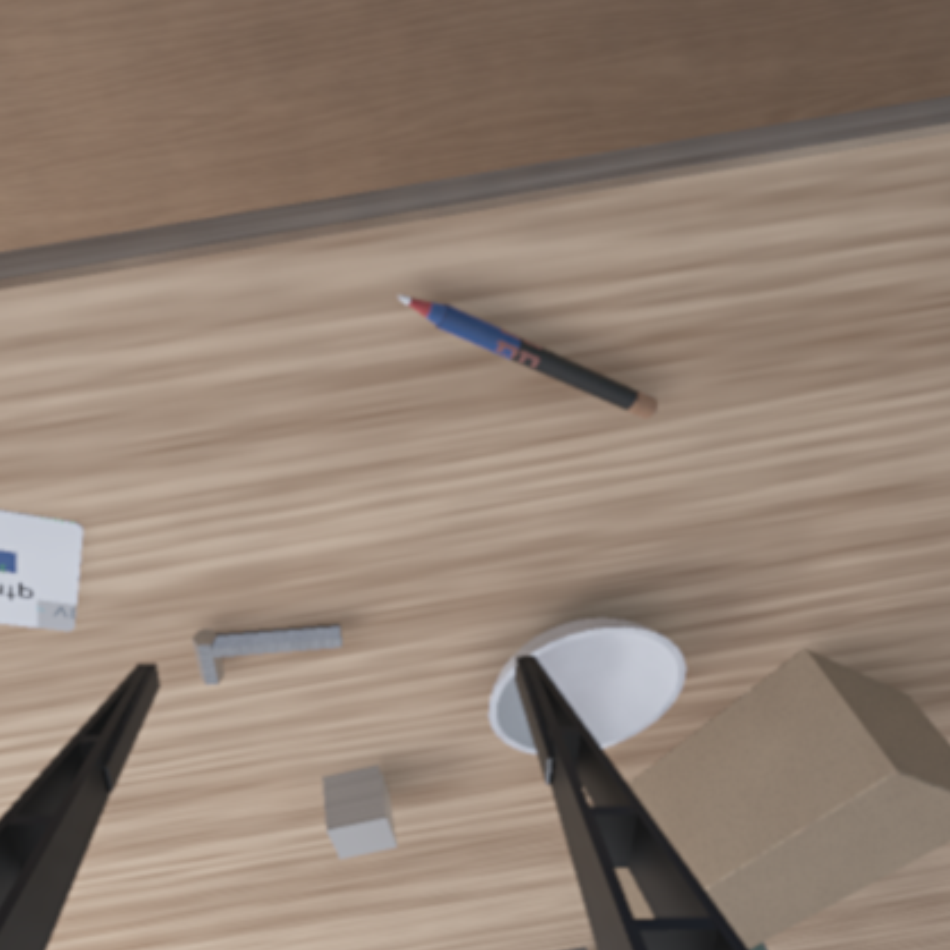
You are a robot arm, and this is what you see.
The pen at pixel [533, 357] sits 12.4 cm from the gripper's fingertips.
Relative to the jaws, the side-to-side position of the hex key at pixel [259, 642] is 3.7 cm left.
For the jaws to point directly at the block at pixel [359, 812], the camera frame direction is down.
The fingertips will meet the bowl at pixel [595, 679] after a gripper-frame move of 10.9 cm right, 10.5 cm down and 15.2 cm forward.
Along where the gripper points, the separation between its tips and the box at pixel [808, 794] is 11.8 cm.
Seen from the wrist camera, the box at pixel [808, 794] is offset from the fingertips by 19.8 cm right.
